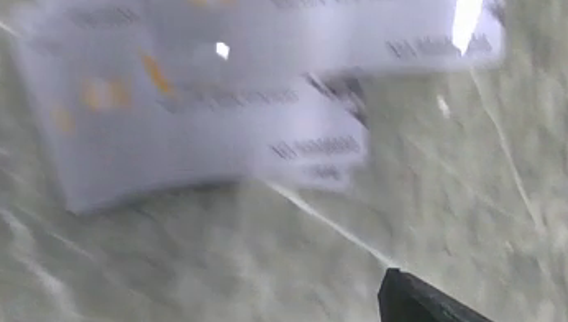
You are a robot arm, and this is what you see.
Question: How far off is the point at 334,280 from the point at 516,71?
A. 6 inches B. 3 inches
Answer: B

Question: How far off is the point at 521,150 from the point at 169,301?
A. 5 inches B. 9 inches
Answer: A

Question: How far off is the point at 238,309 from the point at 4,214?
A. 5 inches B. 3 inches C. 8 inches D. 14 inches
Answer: B

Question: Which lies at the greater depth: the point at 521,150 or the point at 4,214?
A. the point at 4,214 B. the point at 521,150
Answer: B

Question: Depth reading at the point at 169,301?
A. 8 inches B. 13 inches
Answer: A

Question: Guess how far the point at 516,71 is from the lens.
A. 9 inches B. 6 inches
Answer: A

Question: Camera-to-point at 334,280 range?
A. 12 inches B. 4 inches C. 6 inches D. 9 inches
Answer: D

